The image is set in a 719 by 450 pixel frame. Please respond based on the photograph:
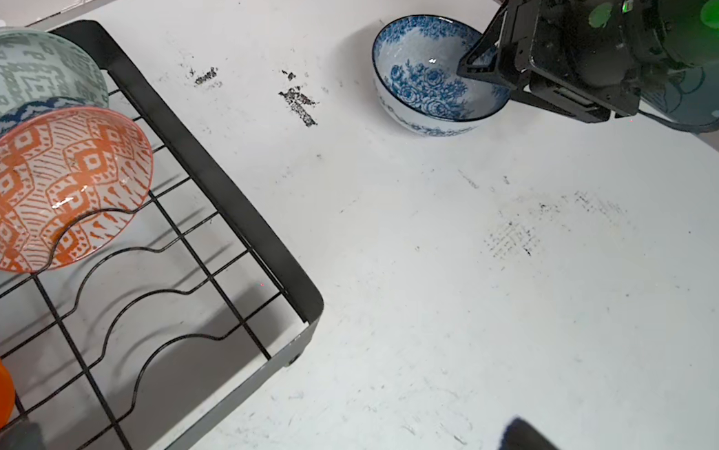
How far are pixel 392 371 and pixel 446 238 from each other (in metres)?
0.111

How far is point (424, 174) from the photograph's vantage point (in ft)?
1.360

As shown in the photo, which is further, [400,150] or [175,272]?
[400,150]

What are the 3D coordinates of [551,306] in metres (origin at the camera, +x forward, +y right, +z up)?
(0.386, 0.136, -0.053)

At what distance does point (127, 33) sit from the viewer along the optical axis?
0.413 meters

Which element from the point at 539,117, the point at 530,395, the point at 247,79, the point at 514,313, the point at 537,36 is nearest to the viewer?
the point at 537,36

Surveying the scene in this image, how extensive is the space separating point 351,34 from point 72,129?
0.302m

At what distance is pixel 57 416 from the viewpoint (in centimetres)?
24.6

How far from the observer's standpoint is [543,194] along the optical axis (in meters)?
0.433

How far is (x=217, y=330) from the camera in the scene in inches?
11.50

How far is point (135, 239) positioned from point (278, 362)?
131mm

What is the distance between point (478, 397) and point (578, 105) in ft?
0.660

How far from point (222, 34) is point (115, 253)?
24.9 cm

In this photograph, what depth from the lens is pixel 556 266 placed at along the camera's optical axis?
403 millimetres

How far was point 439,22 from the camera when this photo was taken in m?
0.431

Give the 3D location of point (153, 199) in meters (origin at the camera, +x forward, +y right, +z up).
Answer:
(0.316, -0.150, 0.017)

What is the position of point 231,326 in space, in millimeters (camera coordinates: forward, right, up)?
(296, -84, -61)

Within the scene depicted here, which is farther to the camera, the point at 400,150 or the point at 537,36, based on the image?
the point at 400,150

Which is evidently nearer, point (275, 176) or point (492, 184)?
point (275, 176)

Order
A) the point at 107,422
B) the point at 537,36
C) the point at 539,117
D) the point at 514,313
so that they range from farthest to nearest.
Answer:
the point at 539,117, the point at 514,313, the point at 537,36, the point at 107,422

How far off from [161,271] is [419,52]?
299 millimetres

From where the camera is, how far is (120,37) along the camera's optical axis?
1.341 ft

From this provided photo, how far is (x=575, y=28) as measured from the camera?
1.070 ft
